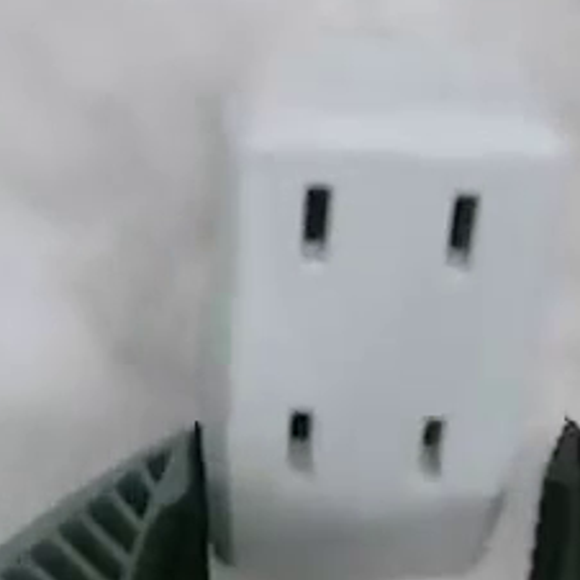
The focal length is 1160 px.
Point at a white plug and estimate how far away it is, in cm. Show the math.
Pixel: (388, 229)
Edge pixels: (218, 305), (540, 333)
Size in the image = √((540 − 218)² + (333 − 305)²) = 323 px
Real size ≈ 2.8 cm
Depth = focal length × real size / size in the image = 1160 × 2.8 / 323 = 10.1 cm
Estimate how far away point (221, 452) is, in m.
0.11
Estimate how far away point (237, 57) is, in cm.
11.3
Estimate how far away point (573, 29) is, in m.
0.11
